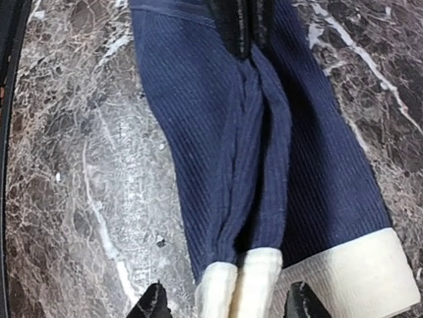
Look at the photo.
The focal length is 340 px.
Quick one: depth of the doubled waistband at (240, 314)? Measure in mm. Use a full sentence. From the viewpoint of this photo, the doubled waistband at (240, 314) is 82 millimeters away.
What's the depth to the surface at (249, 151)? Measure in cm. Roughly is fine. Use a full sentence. The surface at (249, 151) is at a depth of 11 centimeters.
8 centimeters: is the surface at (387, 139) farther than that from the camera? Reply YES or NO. YES
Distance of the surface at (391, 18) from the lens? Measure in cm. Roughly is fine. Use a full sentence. Along the camera's viewing axis, the surface at (391, 18) is 18 centimeters out.
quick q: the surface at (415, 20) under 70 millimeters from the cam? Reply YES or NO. NO
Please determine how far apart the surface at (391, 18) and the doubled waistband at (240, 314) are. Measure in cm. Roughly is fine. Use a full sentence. As the crow flies, the surface at (391, 18) to the doubled waistband at (240, 314) is 19 centimeters.
